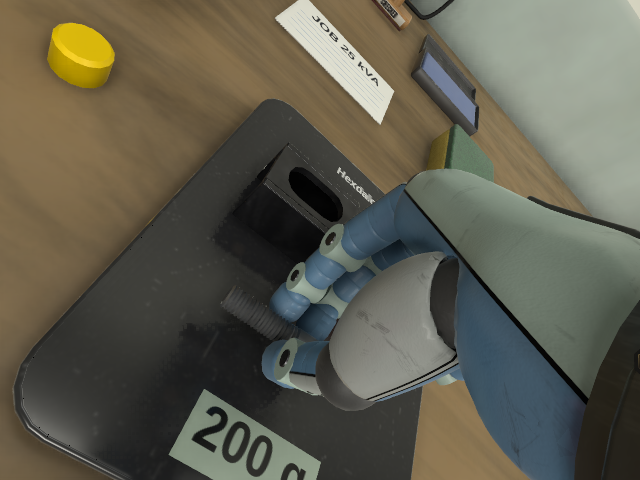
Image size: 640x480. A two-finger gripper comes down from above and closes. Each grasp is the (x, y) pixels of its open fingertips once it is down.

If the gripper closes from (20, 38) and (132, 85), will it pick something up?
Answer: Yes

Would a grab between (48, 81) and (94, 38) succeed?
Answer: Yes

